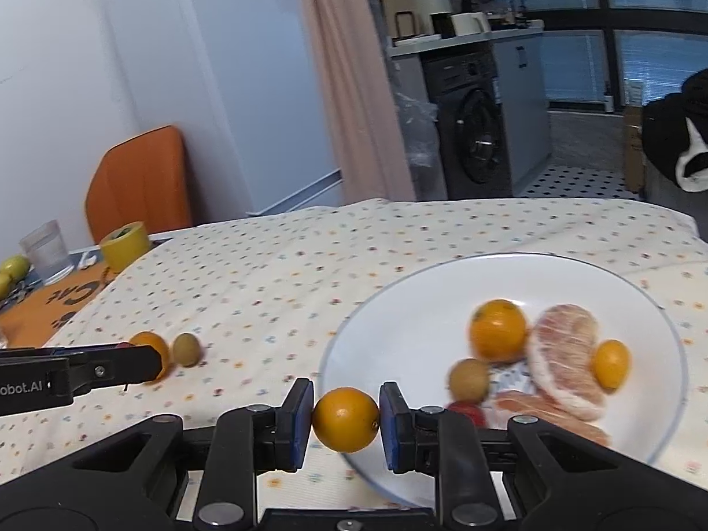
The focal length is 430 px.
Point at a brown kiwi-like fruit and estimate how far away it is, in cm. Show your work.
Pixel: (469, 383)
Opposite edges: (447, 380), (489, 380)
Apparent size = 489 - 447 = 42 px
Physical size ≈ 2.4 cm
Distance from the camera = focal length * physical size / apparent size = 430 * 2.4 / 42 = 24.6 cm
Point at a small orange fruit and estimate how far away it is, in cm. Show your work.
Pixel: (498, 323)
Opposite edges: (497, 299), (497, 362)
Apparent size = 362 - 299 = 63 px
Physical size ≈ 3.8 cm
Distance from the camera = focal length * physical size / apparent size = 430 * 3.8 / 63 = 25.9 cm
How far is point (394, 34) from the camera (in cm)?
147.0
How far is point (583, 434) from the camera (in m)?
0.179
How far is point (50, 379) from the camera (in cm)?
13.5
